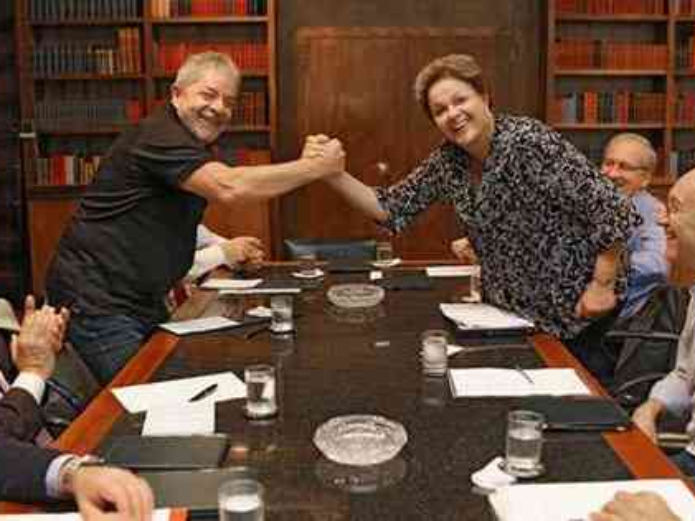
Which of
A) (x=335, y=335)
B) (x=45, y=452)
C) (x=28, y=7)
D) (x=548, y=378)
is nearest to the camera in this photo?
(x=45, y=452)

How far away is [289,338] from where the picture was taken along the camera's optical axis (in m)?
2.59

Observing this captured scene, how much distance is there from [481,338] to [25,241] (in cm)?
473

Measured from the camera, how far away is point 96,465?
1.54 meters

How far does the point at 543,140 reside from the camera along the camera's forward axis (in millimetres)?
2666

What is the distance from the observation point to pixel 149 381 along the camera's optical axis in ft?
7.19

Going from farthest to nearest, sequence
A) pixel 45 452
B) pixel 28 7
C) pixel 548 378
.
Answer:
1. pixel 28 7
2. pixel 548 378
3. pixel 45 452

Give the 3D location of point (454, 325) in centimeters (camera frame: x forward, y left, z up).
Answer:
(264, -30, -18)

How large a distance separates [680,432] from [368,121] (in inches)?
168

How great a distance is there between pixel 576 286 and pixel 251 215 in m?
4.01

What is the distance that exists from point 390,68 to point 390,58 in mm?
67

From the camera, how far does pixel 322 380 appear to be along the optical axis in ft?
7.08

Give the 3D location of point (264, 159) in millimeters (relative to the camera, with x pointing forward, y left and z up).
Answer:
(6441, 566, 698)

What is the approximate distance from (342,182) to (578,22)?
12.5ft

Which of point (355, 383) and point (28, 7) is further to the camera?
point (28, 7)

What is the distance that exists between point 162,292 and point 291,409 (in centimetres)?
122

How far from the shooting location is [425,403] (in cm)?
196

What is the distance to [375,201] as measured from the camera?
10.6 ft

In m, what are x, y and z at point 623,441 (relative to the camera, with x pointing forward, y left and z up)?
(1.70, -0.51, -0.33)

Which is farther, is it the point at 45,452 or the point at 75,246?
the point at 75,246

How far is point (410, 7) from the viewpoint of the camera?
6.55 m

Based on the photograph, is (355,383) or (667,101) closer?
(355,383)

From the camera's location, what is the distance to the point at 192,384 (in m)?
2.12
